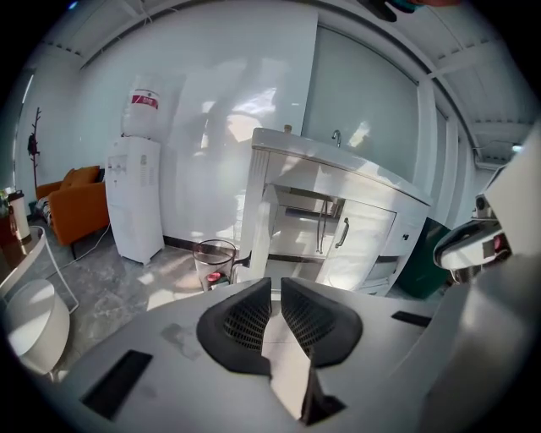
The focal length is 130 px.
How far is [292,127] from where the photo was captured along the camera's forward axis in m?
0.73

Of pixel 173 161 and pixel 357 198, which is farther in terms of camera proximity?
pixel 173 161

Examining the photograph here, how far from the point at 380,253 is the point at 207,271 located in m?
0.88

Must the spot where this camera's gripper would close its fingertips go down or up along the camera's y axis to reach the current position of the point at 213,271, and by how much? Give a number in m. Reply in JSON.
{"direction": "down", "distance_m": 0.244}

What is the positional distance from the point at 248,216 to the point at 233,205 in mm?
518

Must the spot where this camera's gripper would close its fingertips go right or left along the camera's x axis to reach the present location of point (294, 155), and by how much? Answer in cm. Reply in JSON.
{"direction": "right", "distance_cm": 5.6}

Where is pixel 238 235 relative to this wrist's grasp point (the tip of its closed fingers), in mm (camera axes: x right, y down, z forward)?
(-260, 93, 839)

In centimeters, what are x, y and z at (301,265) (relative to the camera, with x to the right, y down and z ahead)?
(17.6, 29.7, 72.3)

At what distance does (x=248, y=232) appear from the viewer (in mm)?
416

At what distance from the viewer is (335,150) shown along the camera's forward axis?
324 mm

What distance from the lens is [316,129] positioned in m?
0.86

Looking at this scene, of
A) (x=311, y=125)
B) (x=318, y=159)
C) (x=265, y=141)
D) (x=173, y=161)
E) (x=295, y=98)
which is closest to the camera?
(x=265, y=141)

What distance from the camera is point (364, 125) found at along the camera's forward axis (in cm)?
85.1

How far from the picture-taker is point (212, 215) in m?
0.89

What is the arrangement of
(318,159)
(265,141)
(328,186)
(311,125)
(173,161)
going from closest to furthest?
(265,141)
(318,159)
(328,186)
(173,161)
(311,125)

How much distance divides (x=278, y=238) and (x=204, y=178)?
681 mm

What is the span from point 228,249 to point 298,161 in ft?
2.89

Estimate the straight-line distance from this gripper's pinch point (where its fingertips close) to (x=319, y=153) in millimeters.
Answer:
336

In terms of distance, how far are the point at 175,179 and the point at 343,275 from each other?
1.21m

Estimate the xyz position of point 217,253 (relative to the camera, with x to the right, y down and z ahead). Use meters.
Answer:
(-0.451, 0.308, 0.995)

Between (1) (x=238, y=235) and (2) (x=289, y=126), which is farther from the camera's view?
(1) (x=238, y=235)

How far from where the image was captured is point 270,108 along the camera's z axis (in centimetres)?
68.9

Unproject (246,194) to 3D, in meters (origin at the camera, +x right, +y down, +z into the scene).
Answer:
(-0.077, -0.067, 0.377)

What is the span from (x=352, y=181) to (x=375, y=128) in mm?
1095

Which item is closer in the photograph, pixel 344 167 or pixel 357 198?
pixel 344 167

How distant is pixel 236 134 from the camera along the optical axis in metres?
0.73

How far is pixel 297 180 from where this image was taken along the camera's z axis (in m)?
0.38
